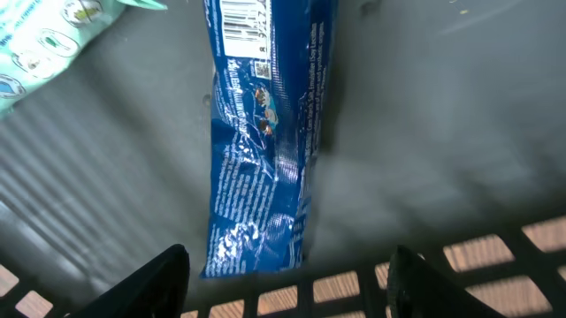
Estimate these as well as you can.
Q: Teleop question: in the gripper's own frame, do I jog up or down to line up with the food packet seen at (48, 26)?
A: Move the gripper up.
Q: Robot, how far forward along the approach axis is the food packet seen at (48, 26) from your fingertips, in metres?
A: About 0.04 m, forward only.
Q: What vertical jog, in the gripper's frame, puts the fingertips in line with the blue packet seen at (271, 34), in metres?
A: It's 0.07 m up.
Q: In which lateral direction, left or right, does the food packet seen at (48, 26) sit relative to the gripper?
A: For the food packet seen at (48, 26), it's left.
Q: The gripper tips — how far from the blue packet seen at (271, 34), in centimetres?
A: approx 7 cm
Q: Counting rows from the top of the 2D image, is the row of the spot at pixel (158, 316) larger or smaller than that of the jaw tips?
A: The row number is larger for the spot at pixel (158, 316).
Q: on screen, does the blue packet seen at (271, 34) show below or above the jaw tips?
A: The blue packet seen at (271, 34) appears above the jaw tips in the picture.
